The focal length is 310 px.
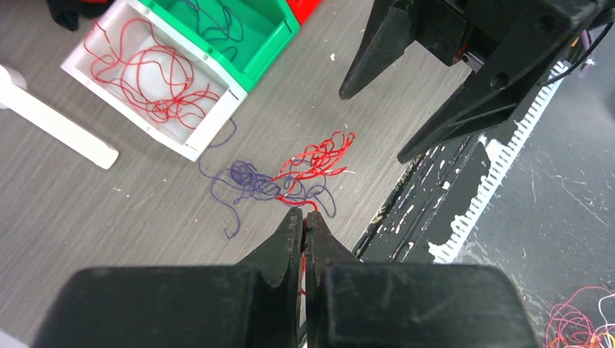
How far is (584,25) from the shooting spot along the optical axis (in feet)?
0.458

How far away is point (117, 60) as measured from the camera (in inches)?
16.13

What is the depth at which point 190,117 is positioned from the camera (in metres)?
0.449

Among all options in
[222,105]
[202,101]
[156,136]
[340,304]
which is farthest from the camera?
[202,101]

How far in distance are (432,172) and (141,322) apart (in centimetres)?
50.3

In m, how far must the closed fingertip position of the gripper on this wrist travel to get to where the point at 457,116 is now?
0.114

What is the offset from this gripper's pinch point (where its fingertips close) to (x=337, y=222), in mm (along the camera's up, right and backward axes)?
(-53, 48, -323)

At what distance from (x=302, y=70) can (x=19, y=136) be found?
1.342 feet

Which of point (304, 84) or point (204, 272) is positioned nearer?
point (204, 272)

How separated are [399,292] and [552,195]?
0.609 m

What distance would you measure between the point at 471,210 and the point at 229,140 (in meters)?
0.387

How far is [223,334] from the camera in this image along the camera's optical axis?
30 millimetres

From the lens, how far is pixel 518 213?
0.496 metres

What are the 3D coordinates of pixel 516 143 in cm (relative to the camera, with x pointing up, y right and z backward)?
(5.3, 33.4, -49.7)

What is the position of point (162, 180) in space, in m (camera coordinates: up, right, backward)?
(-0.007, -0.209, -0.450)

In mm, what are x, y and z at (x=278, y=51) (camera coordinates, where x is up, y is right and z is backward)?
(174, -40, -435)

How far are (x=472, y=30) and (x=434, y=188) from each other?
31.7 centimetres

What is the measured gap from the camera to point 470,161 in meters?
0.489

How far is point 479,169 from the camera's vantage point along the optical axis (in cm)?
49.1

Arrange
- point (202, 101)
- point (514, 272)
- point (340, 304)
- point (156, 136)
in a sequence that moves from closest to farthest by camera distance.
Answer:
point (340, 304) → point (156, 136) → point (202, 101) → point (514, 272)

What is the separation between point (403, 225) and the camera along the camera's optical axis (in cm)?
48.1

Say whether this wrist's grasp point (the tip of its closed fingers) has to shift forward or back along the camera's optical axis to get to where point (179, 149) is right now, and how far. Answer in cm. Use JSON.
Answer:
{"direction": "forward", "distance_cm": 25.3}

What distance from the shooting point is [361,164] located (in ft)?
1.565

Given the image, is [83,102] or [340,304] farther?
[83,102]

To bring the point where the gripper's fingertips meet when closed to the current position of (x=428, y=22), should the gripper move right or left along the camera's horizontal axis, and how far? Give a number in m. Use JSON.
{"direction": "right", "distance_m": 0.089}

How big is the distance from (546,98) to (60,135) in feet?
2.397

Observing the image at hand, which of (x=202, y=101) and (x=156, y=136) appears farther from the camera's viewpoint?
(x=202, y=101)
